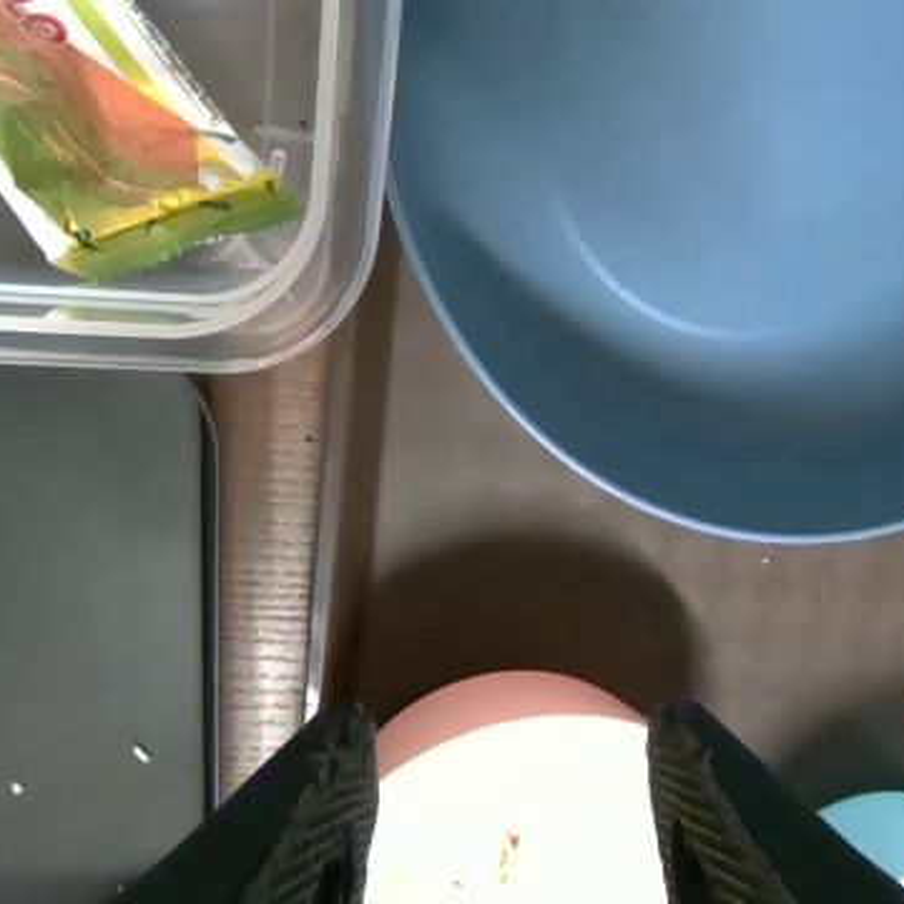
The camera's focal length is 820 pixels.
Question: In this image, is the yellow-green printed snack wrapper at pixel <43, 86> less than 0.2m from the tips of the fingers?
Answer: Yes

